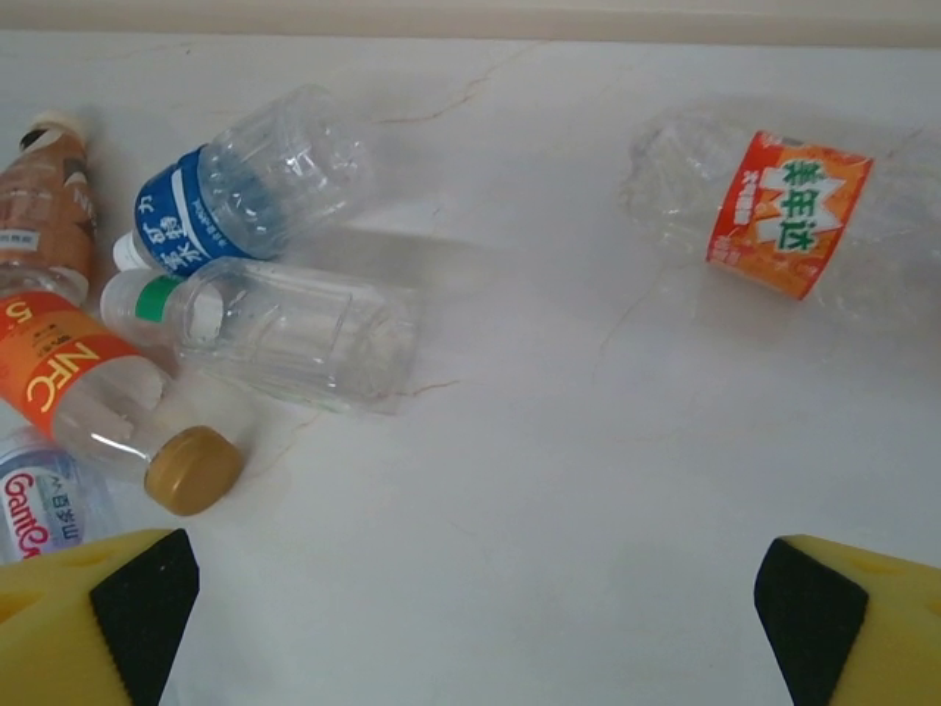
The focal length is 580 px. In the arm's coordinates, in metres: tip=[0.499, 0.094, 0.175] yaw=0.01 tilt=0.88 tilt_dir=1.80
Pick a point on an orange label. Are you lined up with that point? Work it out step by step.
Orange label: pixel (787, 199)
Going straight down, the gripper lands at: (568, 576)
Offset right in the picture ≈ 0.090 m
Offset up in the picture ≈ 0.125 m
Picture right, in the arm's axes = (cos(yaw), sin(yaw)) = (cos(0.01), sin(0.01)) = (1.000, 0.010)
Picture up, in the arm's axes = (-sin(yaw), cos(yaw)) = (-0.010, 1.000)
Move = offset right × picture right + offset up × picture up = 0.090 × (1.000, 0.010) + 0.125 × (-0.010, 1.000) = (0.089, 0.126) m
Target = tip + move = (0.499, 0.094) + (0.089, 0.126) = (0.588, 0.220) m
Length of the move = √(0.089² + 0.126²) = 0.154 m
Lined up (within 0.02 m)? 0.154 ≥ 0.02, so no
